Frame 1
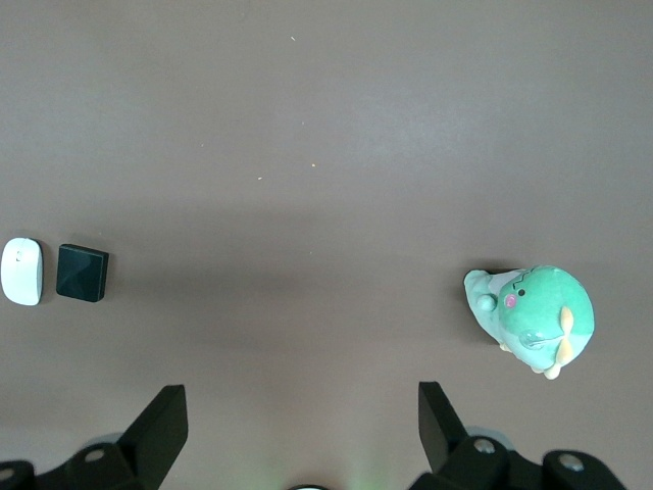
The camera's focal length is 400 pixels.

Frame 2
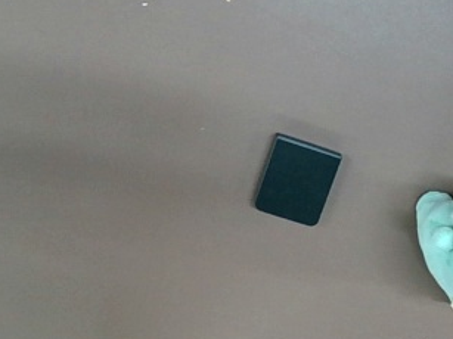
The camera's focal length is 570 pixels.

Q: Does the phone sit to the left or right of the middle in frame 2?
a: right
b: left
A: a
